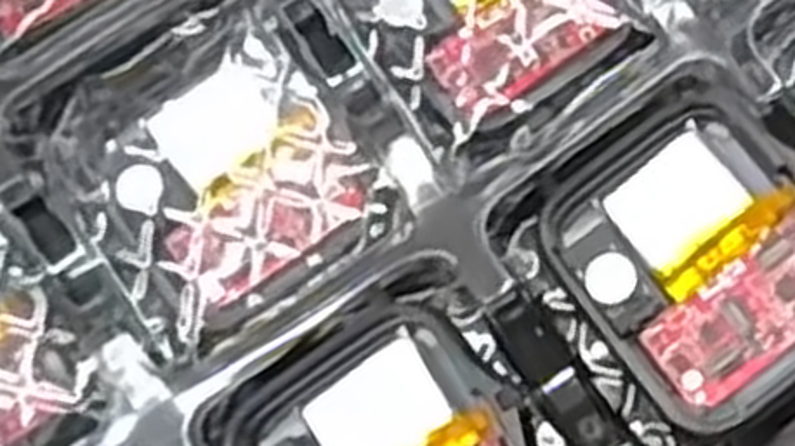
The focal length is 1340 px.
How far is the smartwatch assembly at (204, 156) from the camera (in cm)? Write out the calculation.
Opposite edges: (93, 247), (361, 79)
Physical size ≈ 4.9 cm
Size in pixels = √((361 - 93)² + (247 - 79)²) = 316 px
Depth = focal length · physical size / size in pixels = 1340 · 4.9 / 316 = 20.8 cm
